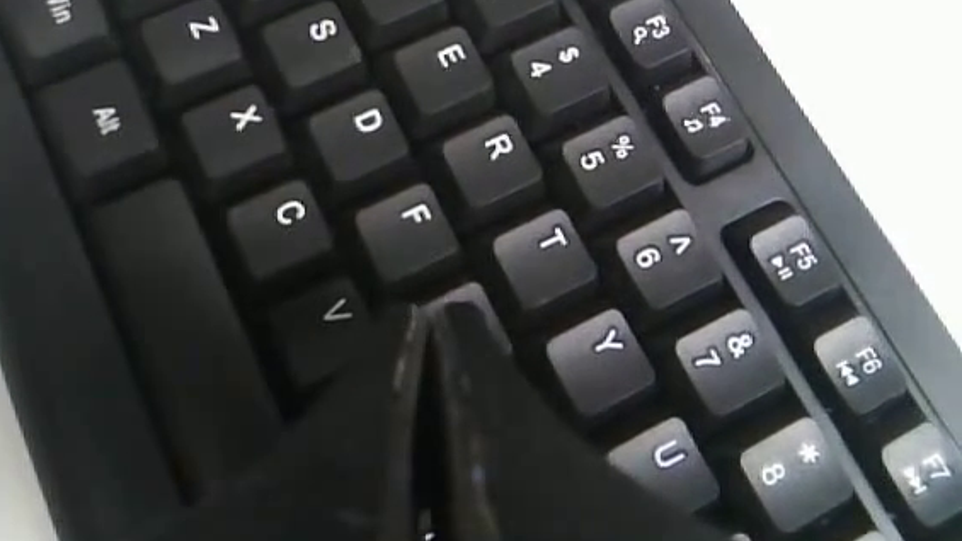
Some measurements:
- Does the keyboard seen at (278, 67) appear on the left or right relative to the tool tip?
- left
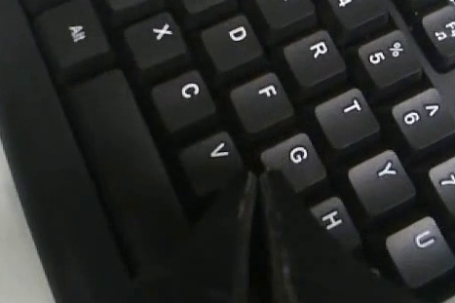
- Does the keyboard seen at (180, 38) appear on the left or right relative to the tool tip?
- left
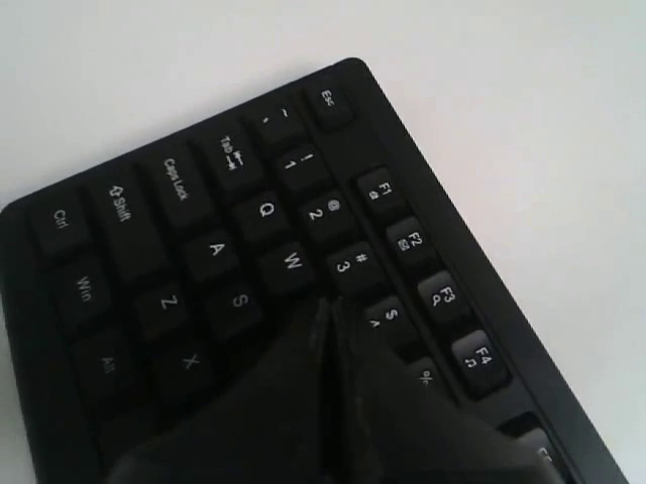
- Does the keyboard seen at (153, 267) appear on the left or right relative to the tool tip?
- left
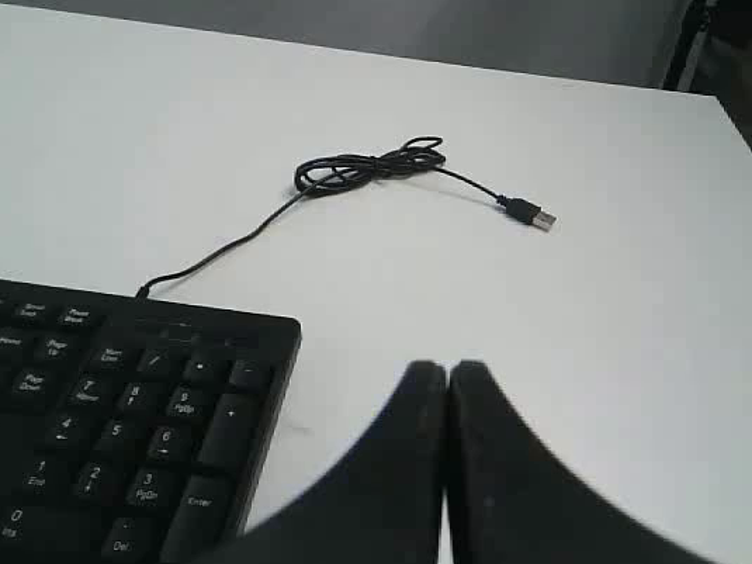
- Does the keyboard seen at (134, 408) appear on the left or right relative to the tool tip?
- left
